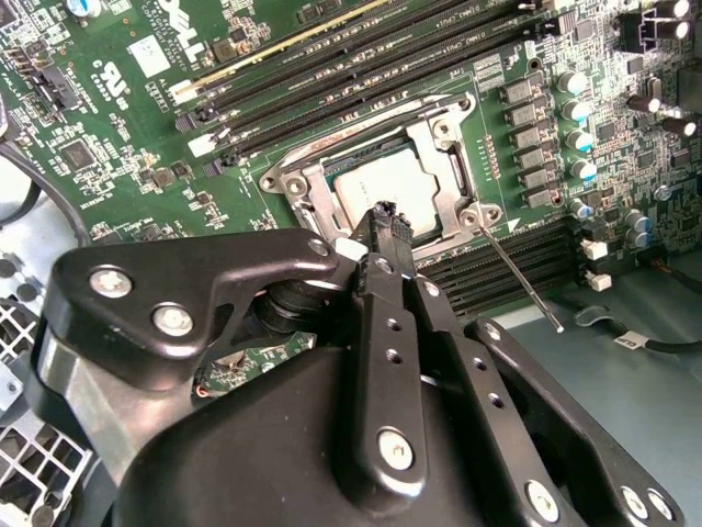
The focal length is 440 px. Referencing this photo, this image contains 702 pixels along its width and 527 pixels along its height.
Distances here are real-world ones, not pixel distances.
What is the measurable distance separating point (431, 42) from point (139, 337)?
0.531 ft

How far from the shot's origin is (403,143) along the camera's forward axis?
0.191 metres

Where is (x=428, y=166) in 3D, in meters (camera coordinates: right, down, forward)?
(0.035, -0.042, 0.194)

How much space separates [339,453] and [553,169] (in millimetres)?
184

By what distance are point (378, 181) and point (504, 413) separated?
5.23 inches

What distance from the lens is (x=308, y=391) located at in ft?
0.251

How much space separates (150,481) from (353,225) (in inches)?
6.37

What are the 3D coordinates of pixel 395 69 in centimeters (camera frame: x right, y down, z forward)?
(1.9, -7.9, 17.9)

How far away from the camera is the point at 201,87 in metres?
0.176

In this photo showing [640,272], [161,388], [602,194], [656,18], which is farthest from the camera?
[640,272]

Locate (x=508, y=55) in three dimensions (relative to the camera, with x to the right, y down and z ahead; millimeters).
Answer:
(66, -86, 179)

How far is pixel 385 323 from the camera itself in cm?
9.5

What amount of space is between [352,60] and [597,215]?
14.1 cm

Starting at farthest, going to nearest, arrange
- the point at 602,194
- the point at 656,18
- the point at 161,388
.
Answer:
the point at 602,194, the point at 656,18, the point at 161,388

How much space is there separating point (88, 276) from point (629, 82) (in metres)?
0.216

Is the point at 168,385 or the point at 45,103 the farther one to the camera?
the point at 45,103

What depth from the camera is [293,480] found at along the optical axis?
0.060 m

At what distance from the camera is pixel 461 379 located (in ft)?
0.290

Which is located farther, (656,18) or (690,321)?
(690,321)

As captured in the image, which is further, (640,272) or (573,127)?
(640,272)

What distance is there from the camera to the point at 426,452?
2.62 inches

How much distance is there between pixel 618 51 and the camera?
18.0 cm

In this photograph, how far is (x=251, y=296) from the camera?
0.098m
